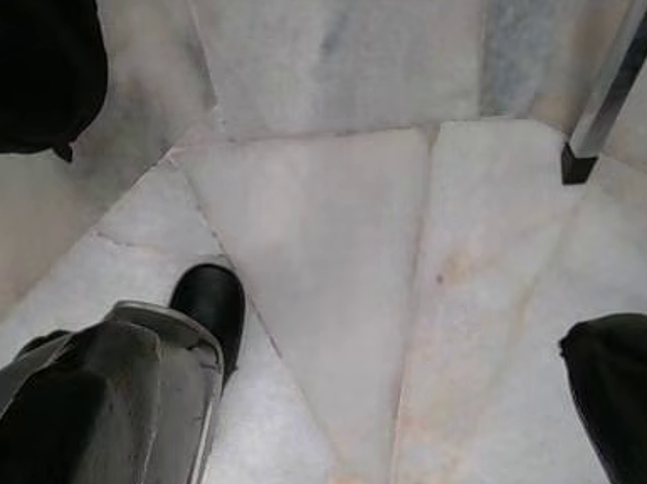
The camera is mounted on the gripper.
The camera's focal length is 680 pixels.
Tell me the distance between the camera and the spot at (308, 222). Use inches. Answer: 25.1 inches.
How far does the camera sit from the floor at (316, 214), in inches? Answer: 25.1 inches.
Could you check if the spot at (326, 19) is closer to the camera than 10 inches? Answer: No.
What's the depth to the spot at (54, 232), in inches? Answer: 24.3 inches.
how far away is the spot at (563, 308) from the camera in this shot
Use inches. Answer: 26.1 inches.
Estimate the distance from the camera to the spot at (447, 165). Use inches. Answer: 25.5 inches.
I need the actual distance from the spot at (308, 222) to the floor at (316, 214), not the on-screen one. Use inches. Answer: 0.4 inches.
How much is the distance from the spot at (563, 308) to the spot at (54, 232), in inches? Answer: 19.2 inches.
